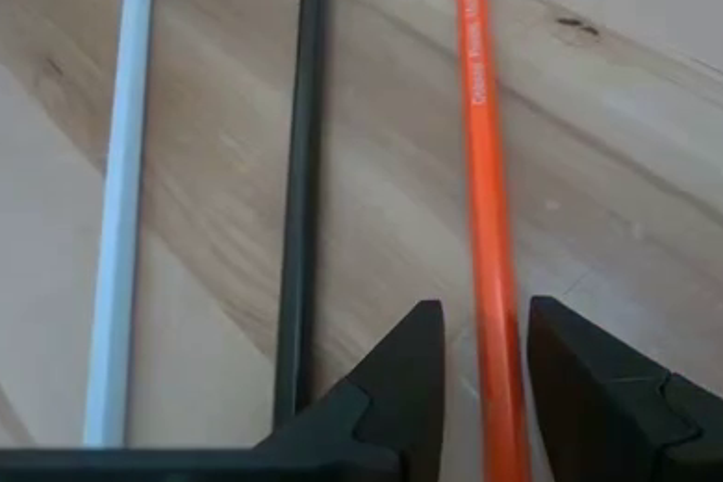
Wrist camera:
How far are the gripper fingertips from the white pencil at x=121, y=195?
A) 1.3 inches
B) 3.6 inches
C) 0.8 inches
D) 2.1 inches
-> B
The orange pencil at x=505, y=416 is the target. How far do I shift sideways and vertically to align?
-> Right by 0.1 inches / down by 0.5 inches.
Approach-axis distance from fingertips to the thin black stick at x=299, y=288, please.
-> 0.5 inches.
